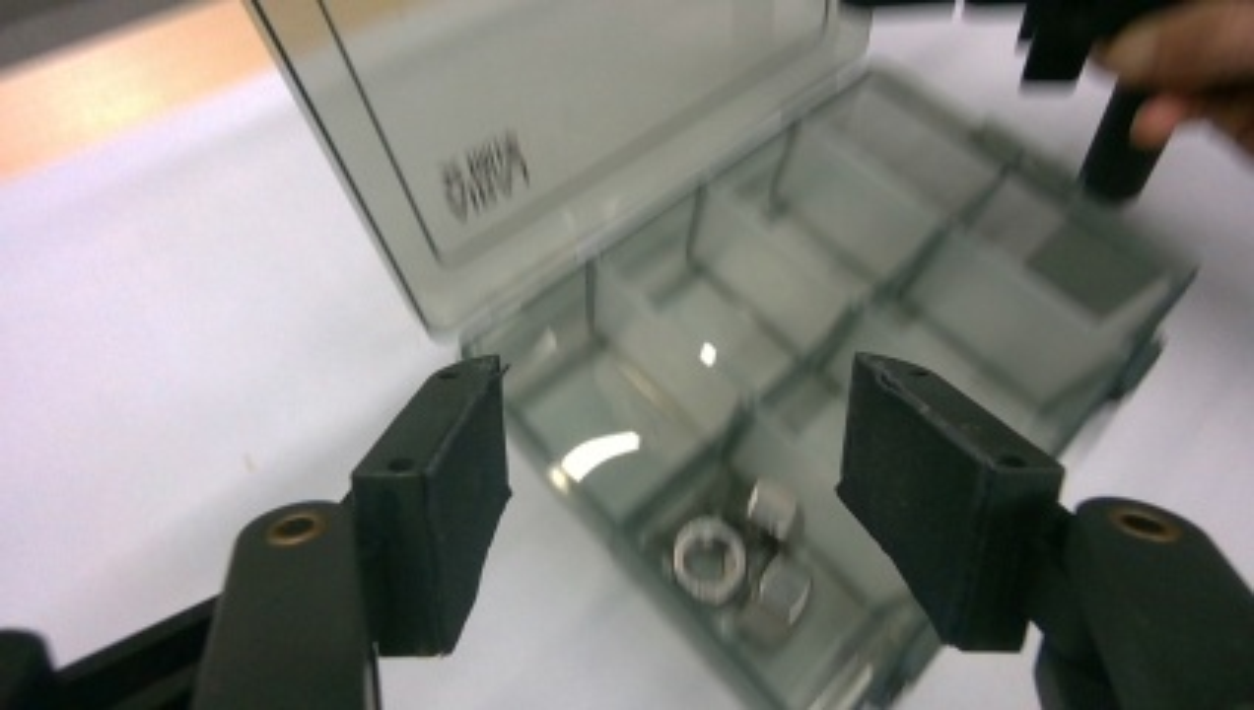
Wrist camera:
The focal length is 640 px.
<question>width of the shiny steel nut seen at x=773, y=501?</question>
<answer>14 mm or so.</answer>
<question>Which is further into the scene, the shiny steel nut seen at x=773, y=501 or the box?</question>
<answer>The box is the more distant one.</answer>
